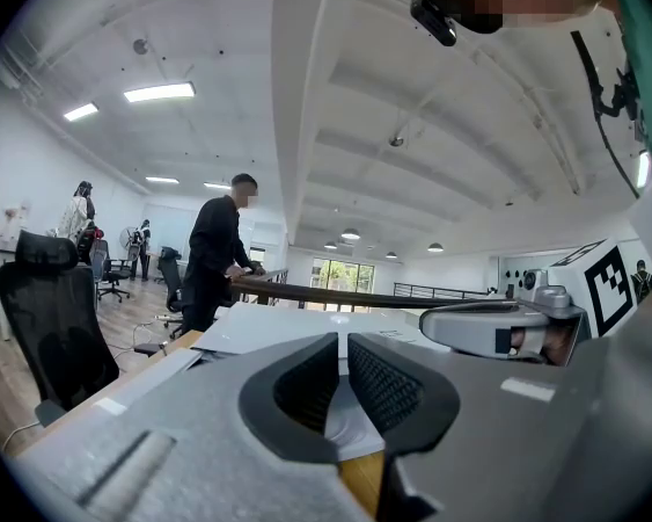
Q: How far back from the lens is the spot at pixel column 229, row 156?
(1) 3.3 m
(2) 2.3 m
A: 1
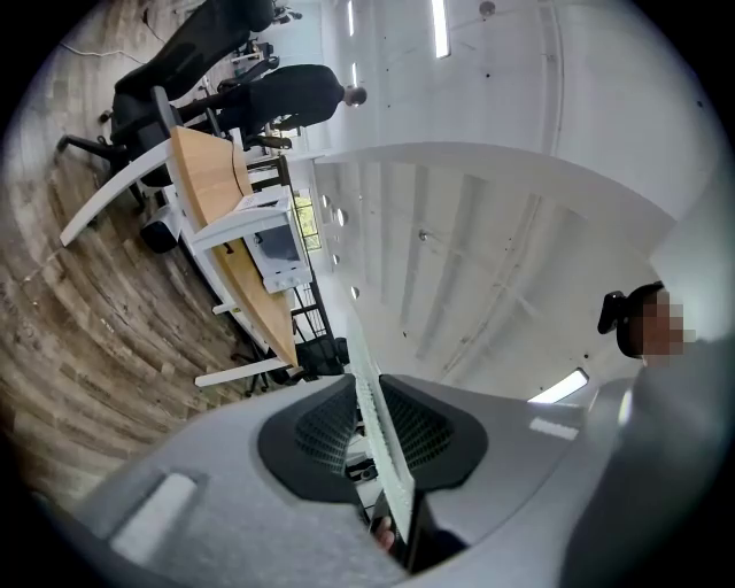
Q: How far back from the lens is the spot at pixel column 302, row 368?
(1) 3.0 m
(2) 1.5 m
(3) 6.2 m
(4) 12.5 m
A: 2
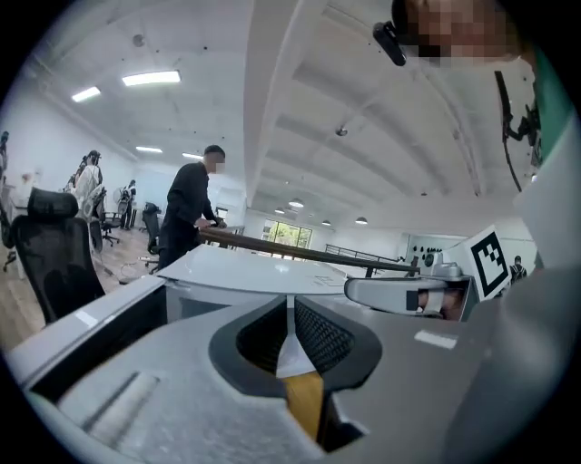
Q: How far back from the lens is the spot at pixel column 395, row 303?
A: 0.1 m.
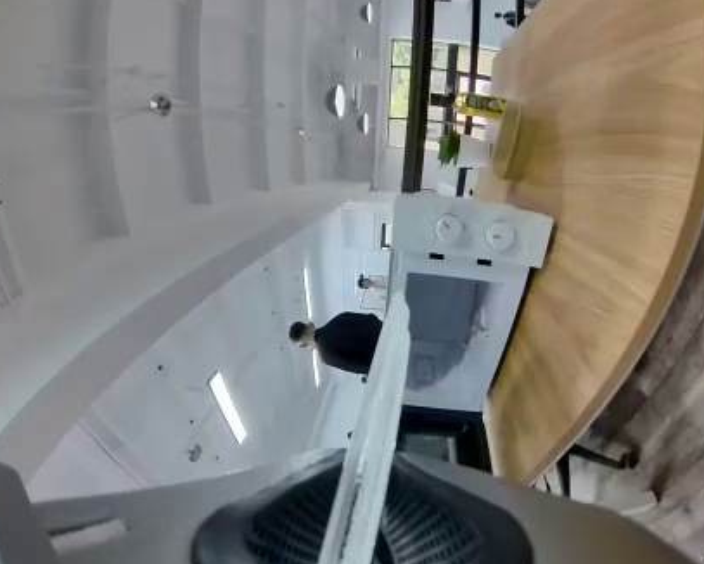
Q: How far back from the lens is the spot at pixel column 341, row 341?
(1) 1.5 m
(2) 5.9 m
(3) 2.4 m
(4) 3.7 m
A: 1
